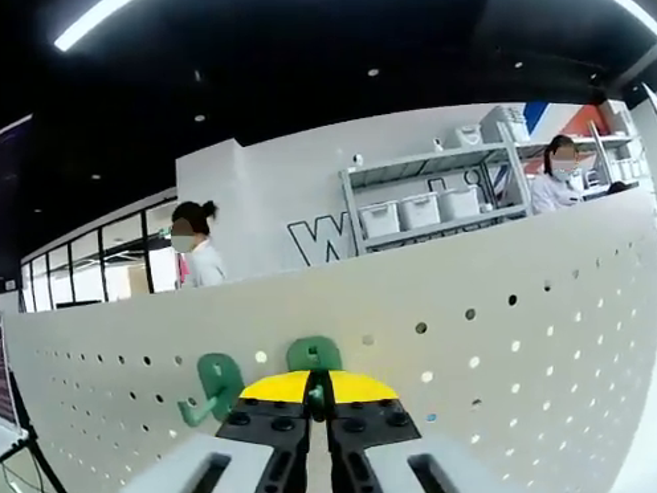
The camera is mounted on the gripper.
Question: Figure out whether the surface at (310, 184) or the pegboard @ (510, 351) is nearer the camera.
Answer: the pegboard @ (510, 351)

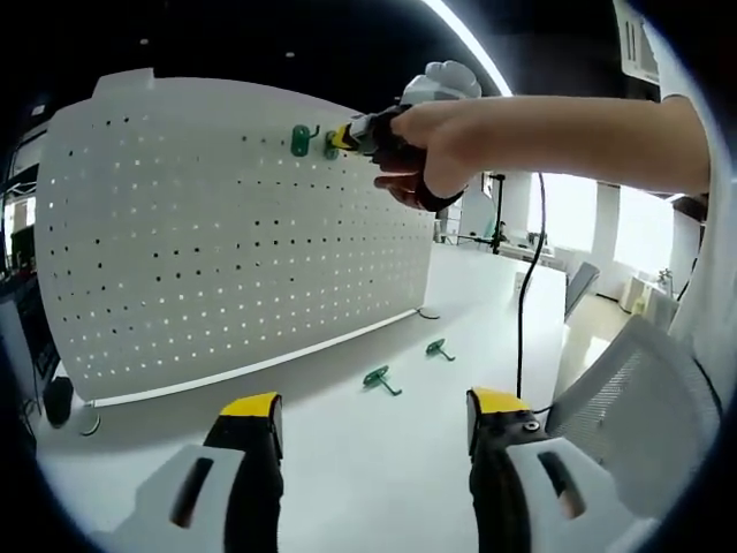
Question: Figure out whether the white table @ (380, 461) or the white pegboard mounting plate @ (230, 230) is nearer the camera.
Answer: the white table

